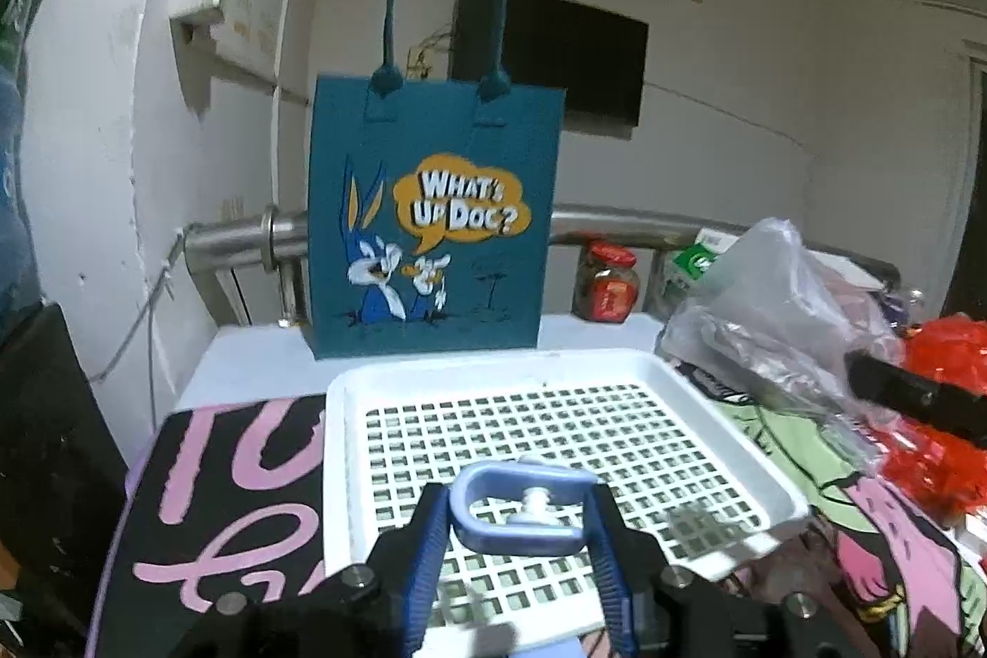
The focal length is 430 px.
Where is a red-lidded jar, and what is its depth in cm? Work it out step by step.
Location: (606, 288)
Opposite edges: (577, 277), (638, 288)
Size in pixels = √((638 − 577)² + (288 − 277)²) = 62 px
Actual size ≈ 8.6 cm
Depth = focal length × actual size / size in pixels = 430 × 8.6 / 62 = 59.6 cm
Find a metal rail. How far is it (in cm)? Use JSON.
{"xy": [270, 241], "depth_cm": 42.3}
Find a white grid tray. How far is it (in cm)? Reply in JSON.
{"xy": [614, 412], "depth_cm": 38.2}
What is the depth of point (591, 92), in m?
1.34
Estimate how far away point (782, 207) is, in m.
1.96
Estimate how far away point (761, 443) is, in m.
0.38
